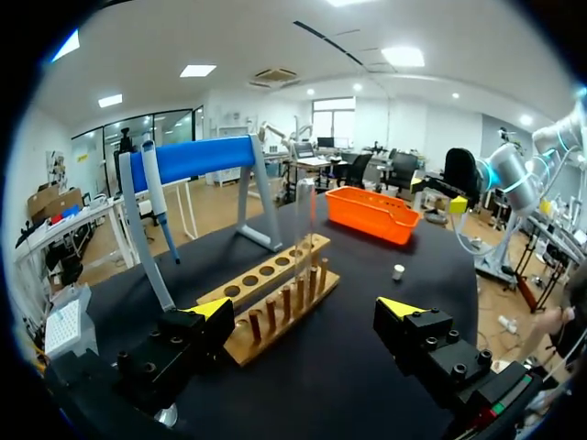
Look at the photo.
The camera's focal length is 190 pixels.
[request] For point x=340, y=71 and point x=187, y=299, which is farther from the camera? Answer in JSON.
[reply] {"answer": "point x=340, y=71"}
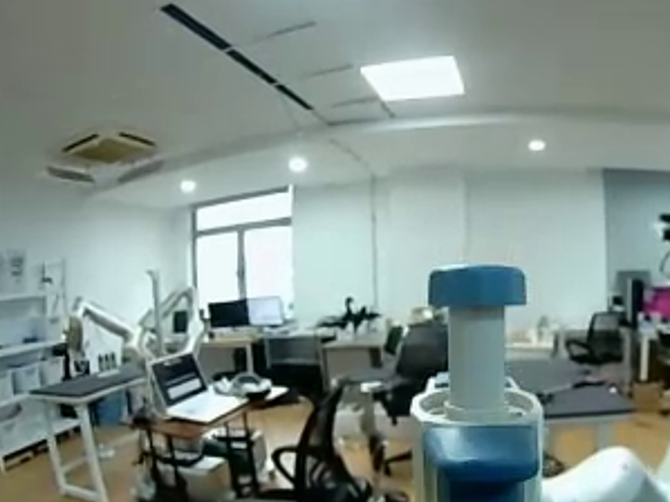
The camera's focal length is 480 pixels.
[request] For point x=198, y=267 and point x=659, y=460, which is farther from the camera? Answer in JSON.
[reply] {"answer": "point x=198, y=267"}
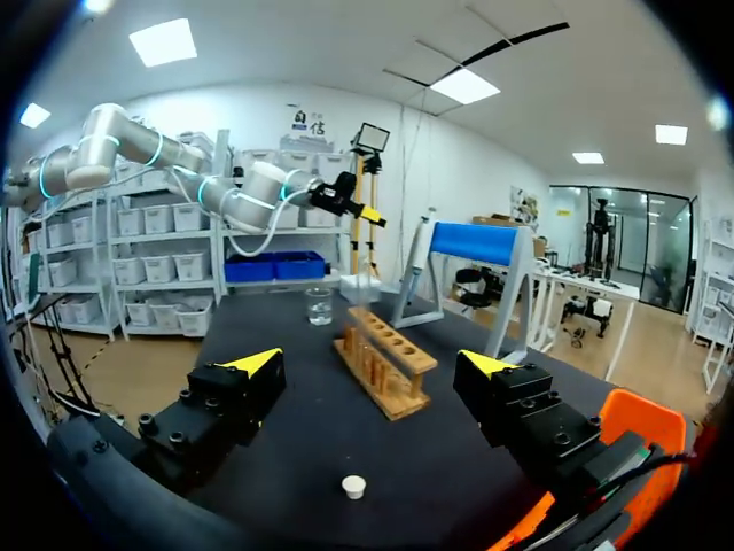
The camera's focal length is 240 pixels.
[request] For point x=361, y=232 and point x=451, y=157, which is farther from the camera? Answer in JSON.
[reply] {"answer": "point x=451, y=157"}
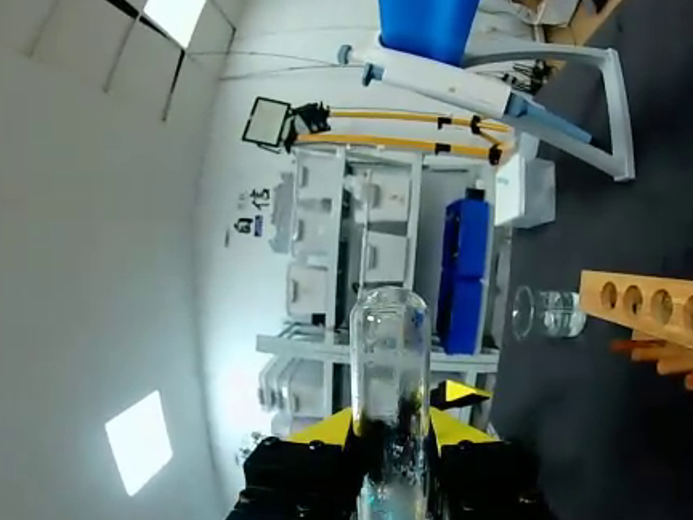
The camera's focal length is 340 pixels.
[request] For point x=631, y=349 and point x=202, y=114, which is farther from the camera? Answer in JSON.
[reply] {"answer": "point x=202, y=114"}
